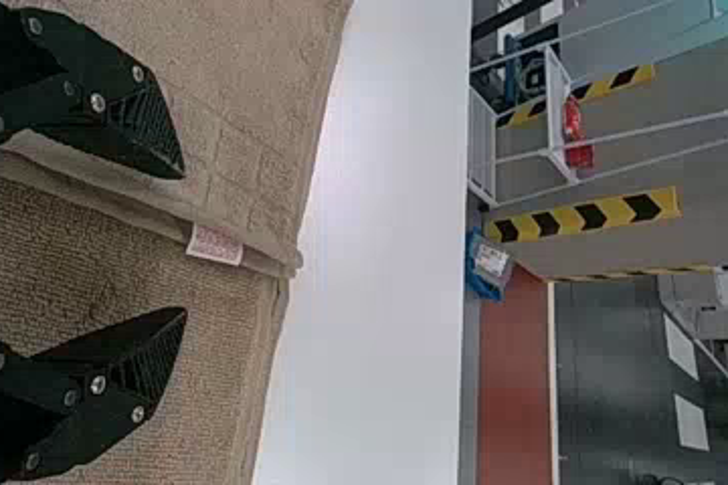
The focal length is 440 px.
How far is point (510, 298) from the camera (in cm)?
238.1
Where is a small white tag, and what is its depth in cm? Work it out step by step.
Position in the image: (211, 247)
Edges: (192, 239), (240, 253)
Size in the image = sqrt((240 - 192)**2 + (253 - 239)**2) = 50 px
Real size ~ 2.7 cm
Distance from the camera = focal length * real size / size in the image = 440 * 2.7 / 50 = 23.8 cm
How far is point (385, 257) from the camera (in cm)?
35.1
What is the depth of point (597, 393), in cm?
319.1
